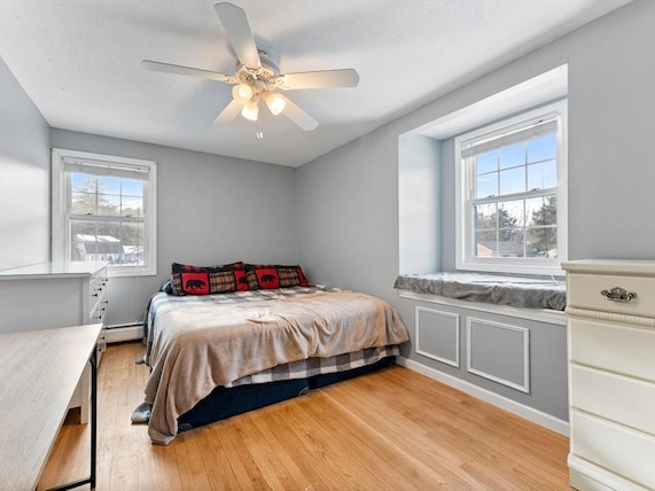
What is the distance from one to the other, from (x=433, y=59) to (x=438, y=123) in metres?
0.71

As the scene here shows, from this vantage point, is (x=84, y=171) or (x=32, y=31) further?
(x=84, y=171)

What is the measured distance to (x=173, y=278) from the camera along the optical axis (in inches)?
131

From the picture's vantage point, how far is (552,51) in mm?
1948

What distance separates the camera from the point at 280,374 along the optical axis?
2.22m

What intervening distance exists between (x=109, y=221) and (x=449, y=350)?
378 centimetres

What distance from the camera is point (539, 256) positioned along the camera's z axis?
2.53 metres

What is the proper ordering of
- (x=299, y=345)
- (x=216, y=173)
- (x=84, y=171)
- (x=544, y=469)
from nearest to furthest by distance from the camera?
(x=544, y=469) → (x=299, y=345) → (x=84, y=171) → (x=216, y=173)

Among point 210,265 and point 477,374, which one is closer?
point 477,374

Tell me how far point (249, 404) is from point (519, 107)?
3037mm

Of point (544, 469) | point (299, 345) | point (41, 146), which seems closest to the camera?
point (544, 469)

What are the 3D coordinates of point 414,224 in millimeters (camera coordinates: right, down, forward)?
(847, -208, 3072)

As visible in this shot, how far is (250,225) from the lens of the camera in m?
4.35

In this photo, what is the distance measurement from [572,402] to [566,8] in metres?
1.99

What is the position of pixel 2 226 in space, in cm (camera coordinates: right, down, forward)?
(-214, -12, 194)

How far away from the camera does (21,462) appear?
511 millimetres

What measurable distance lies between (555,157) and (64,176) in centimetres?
462

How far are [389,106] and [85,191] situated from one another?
3346 mm

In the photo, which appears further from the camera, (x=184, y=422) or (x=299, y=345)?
(x=299, y=345)

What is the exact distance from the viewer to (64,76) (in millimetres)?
2159

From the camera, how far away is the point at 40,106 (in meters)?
2.61

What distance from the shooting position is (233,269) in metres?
3.84

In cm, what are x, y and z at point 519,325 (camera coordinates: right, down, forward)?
(129, 54, 215)
